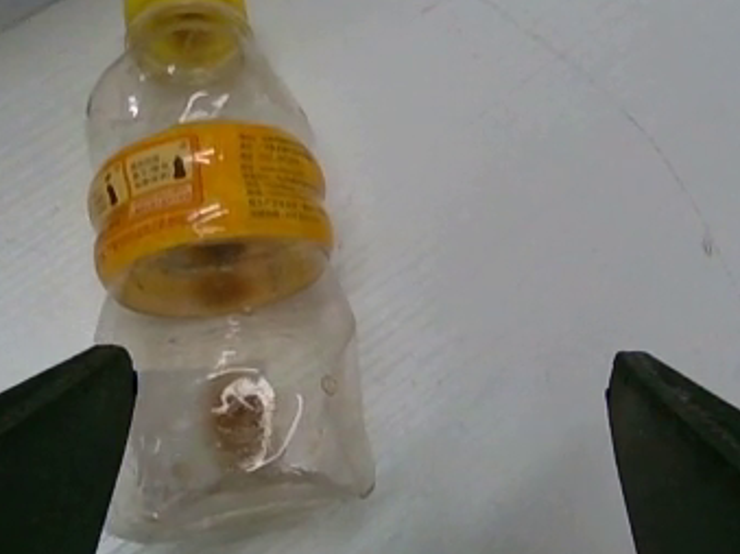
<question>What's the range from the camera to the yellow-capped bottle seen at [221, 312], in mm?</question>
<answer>211 mm</answer>
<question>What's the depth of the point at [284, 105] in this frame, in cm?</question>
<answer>23.1 cm</answer>
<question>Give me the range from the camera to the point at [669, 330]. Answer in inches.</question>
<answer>9.8 in</answer>
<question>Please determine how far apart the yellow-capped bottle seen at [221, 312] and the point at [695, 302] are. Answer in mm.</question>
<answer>139 mm</answer>
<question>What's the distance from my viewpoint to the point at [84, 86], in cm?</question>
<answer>25.2 cm</answer>
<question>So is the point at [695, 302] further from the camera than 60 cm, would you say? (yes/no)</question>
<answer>no</answer>
